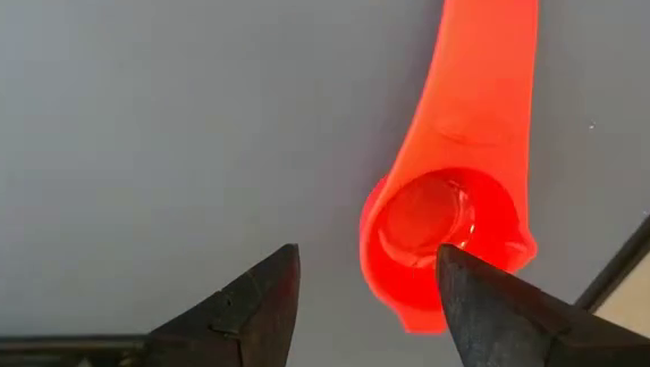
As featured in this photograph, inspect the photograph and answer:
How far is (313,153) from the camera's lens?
0.468 feet

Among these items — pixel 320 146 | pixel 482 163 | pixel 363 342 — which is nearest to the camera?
pixel 482 163

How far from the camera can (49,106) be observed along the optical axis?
129 mm

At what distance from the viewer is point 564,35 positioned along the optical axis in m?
0.129

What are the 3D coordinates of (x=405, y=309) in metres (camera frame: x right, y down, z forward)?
(0.029, 0.045, 0.129)

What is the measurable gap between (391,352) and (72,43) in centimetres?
19.5

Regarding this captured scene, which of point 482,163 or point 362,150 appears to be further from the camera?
point 362,150

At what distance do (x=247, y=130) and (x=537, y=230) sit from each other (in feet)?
0.447

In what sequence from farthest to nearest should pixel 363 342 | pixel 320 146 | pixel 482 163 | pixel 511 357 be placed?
1. pixel 363 342
2. pixel 320 146
3. pixel 482 163
4. pixel 511 357

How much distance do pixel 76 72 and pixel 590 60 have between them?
181 mm

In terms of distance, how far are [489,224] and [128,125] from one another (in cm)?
13.5

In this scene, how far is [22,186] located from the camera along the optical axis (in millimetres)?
141

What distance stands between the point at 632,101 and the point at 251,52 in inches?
5.81

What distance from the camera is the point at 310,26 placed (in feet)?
0.404

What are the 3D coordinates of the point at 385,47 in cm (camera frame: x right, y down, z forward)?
(2.1, -4.7, 12.7)

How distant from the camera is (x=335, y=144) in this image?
14.2 centimetres

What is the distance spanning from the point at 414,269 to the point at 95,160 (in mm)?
127

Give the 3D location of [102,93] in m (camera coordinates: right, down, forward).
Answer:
(-0.076, -0.031, 0.128)

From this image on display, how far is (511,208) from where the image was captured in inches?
4.79

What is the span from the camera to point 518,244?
12.5cm

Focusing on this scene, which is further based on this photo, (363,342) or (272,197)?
(363,342)

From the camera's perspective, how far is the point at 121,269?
0.160 meters

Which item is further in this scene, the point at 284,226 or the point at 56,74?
the point at 284,226
